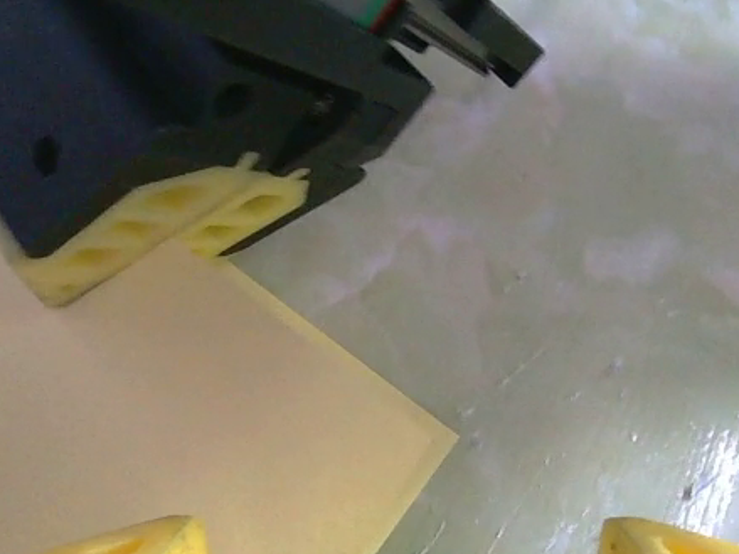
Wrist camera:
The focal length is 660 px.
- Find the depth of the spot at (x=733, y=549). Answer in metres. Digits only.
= 0.076
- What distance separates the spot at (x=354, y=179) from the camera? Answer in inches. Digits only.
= 5.2
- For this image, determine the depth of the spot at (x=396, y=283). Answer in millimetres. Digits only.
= 163
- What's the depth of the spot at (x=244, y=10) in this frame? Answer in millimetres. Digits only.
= 75
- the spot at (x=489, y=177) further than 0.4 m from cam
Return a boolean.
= False
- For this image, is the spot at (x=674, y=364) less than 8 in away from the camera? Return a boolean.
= True
